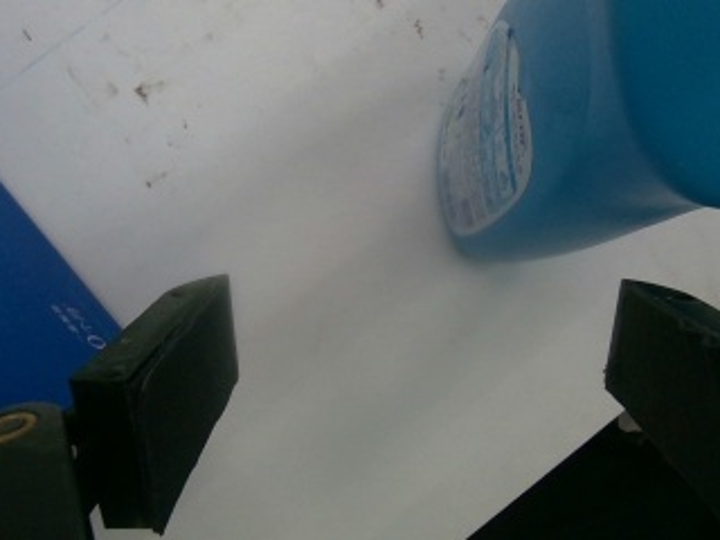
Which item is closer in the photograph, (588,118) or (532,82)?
(588,118)

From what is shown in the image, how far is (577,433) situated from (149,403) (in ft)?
0.714

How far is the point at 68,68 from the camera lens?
0.223m

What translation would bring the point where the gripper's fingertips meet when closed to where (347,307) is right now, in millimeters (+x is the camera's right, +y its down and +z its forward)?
(-19, 11, 114)

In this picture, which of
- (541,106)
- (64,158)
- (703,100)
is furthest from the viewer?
(64,158)

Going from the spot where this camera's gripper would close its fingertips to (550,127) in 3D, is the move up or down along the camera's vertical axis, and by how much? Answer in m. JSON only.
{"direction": "up", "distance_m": 0.036}

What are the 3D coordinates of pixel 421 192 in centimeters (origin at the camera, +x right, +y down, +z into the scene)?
(2.9, -3.6, 22.7)

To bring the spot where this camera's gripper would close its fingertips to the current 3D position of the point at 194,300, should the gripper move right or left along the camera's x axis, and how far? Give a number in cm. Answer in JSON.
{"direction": "left", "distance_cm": 4.3}

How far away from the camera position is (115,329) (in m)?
0.215

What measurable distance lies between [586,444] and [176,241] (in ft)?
0.735

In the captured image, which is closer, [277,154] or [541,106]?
[541,106]

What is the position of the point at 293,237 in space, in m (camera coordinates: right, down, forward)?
(-0.030, -0.015, 0.225)

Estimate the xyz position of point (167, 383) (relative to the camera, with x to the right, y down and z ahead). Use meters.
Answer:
(-0.029, 0.017, 0.074)

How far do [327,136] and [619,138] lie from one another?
6.42 inches

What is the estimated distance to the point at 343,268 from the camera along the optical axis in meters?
0.226

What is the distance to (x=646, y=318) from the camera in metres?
0.085

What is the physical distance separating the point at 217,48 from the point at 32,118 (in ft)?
0.293

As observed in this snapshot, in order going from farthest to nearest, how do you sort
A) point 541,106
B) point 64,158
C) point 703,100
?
point 64,158 → point 541,106 → point 703,100

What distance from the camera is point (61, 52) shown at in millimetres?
223

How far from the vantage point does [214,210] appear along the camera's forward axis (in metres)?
0.224

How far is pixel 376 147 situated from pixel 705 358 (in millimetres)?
176

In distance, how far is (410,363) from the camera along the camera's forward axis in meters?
0.227

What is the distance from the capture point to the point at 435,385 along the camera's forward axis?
0.746 ft

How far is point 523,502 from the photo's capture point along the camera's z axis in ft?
0.793

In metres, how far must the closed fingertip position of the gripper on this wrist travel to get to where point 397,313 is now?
0.115

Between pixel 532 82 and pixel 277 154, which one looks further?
pixel 277 154

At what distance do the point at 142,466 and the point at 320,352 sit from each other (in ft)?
0.521
